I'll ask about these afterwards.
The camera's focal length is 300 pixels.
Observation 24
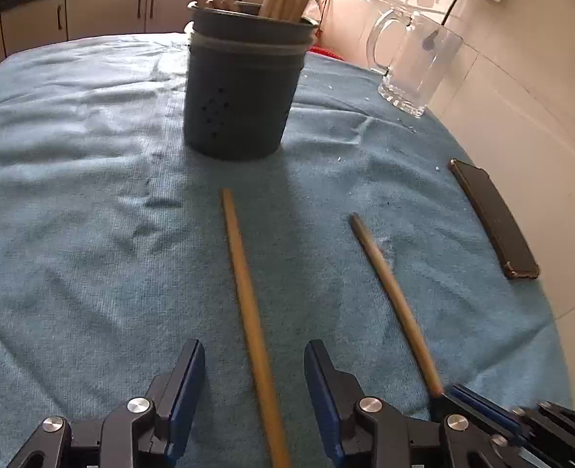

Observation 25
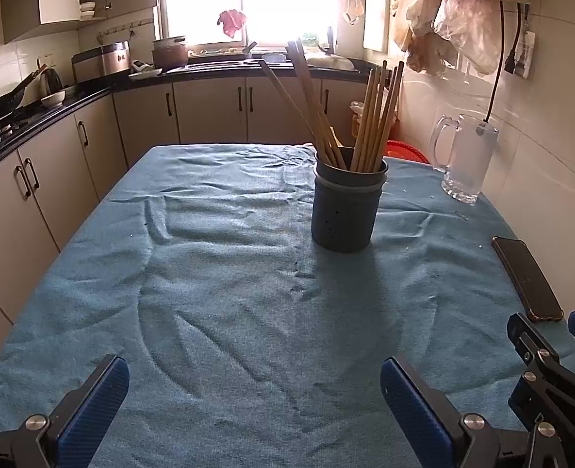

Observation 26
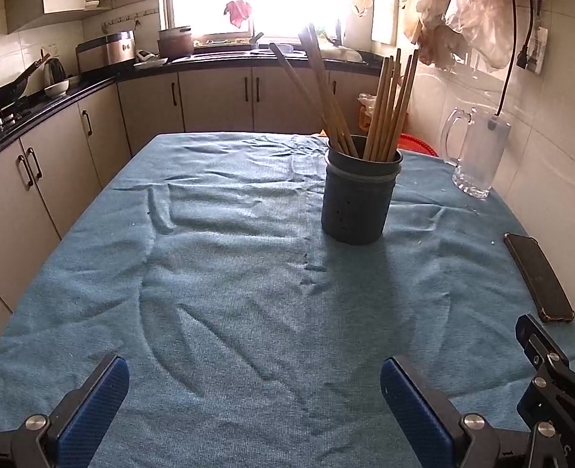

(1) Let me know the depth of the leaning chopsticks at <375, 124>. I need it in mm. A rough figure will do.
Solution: around 323mm
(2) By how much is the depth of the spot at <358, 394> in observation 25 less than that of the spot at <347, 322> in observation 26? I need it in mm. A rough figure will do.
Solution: 40mm
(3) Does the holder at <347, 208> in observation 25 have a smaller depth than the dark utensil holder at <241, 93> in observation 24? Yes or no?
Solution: no
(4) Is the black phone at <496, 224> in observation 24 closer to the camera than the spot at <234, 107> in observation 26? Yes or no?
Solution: yes
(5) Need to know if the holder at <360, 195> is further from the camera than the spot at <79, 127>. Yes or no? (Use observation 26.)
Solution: no
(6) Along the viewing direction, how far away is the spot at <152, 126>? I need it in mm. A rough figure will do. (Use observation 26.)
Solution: around 1463mm
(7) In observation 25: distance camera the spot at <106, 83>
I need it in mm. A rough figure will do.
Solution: around 1250mm
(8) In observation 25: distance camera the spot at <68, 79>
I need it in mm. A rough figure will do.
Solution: around 1438mm
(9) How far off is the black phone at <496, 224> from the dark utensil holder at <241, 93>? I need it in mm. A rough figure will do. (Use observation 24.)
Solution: around 289mm
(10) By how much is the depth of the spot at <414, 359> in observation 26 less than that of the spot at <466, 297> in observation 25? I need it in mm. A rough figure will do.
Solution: 81mm
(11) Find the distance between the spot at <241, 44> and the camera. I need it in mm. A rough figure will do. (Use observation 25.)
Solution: around 1725mm
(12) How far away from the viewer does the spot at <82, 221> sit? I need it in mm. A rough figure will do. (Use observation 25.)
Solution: around 1162mm
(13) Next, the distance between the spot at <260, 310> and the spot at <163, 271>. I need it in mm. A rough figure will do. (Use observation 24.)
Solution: around 53mm
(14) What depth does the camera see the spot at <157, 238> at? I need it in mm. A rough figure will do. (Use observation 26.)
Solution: around 322mm
